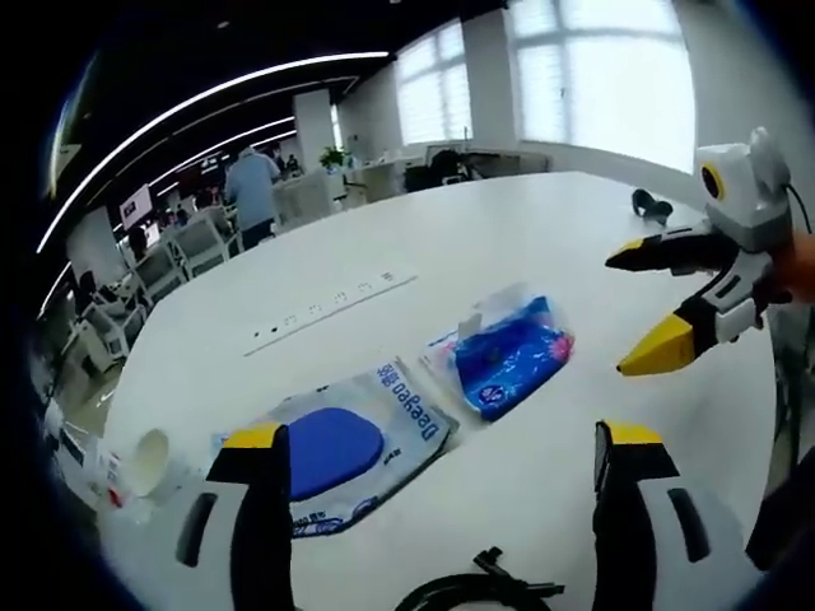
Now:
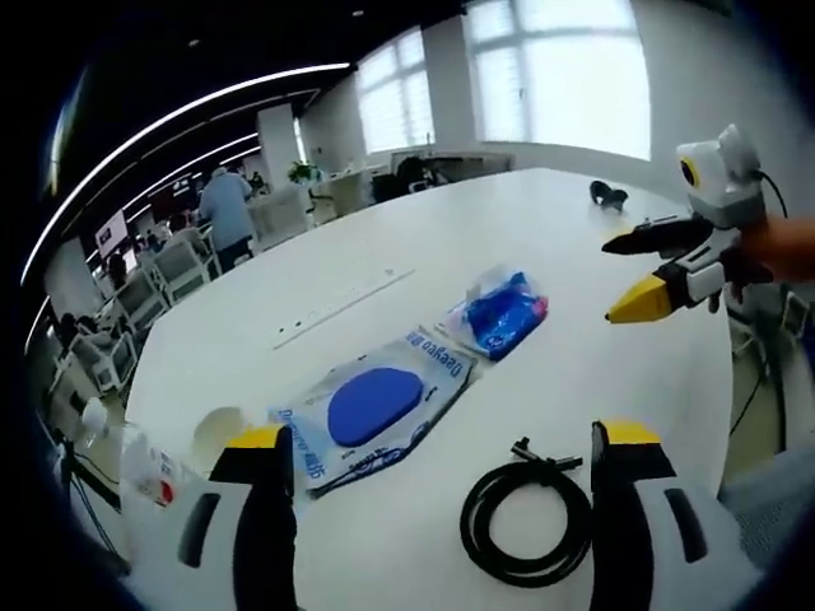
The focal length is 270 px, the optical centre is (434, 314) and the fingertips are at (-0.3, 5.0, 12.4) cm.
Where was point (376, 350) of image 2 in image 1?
[340, 382]
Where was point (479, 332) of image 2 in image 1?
[470, 381]
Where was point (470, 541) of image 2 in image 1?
out of view
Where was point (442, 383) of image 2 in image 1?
[408, 447]
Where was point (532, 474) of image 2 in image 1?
[494, 591]
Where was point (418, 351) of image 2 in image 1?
[387, 395]
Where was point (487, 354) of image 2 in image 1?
[477, 412]
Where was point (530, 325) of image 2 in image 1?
[544, 373]
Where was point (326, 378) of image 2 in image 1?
[279, 408]
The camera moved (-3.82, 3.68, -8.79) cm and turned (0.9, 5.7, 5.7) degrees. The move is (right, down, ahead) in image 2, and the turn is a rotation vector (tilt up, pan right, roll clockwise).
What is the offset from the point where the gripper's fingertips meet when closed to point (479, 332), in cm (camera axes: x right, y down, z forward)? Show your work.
Same point in image 1: (470, 381)
Lens distortion: small
Without the rotation = (470, 381) rotated by (-0.9, -5.7, -5.7) degrees = (450, 382)
Disparity in y = 382 - 332 = 50 px
Pixels from centre = 382 - 314 = 68 px
Depth = (focal length × move down - pixels from centre × move ahead) / disparity = (270 × 3.68 - 68 × (-8.79)) / 50 = (993.6 - (-597.72)) / 50 = 1591.32 / 50 = 31.8 cm
Right of the camera = (x - centre x) × depth / focal length = (479 - 434) × 31.8 / 270 = 5.3 cm
Down from the camera = (y - centre y) × depth / focal length = (332 - 314) × 31.8 / 270 = 2.1 cm
From the fingertips = (right, down, depth) - fingertips = (5.3, 2.1, 31.8) - (-0.3, 5.0, 12.4) = (5.6, -2.9, 19.4) cm
Would the fingertips close on that exact spot? no
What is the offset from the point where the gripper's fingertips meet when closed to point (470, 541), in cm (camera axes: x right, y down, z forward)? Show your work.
Same point in image 1: out of view, so can't triangulate
Depth by eye ≈ 14.8 cm
Right of the camera ≈ 2.8 cm
Down from the camera ≈ 17.1 cm
From the fingertips = (right, down, depth) - fingertips = (2.8, 17.1, 14.8) - (-0.3, 5.0, 12.4) = (3.1, 12.1, 2.4) cm
Would the fingertips close on that exact spot? no
